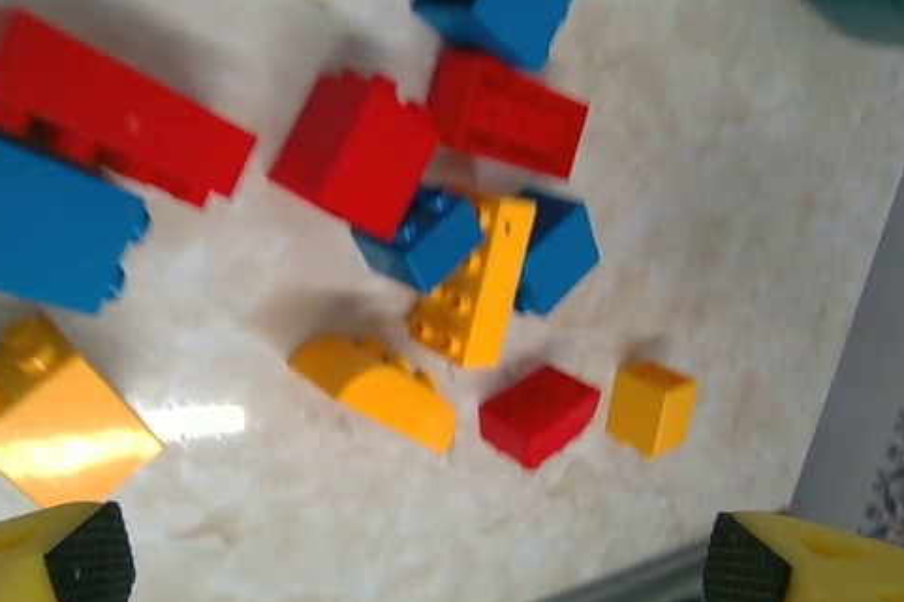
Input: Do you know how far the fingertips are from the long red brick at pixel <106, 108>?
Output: 12.6 centimeters.
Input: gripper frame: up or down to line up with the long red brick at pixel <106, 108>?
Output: Up.
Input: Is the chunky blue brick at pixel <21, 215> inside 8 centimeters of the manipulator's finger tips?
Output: Nope.
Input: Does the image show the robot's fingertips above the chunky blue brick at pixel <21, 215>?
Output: Nope.
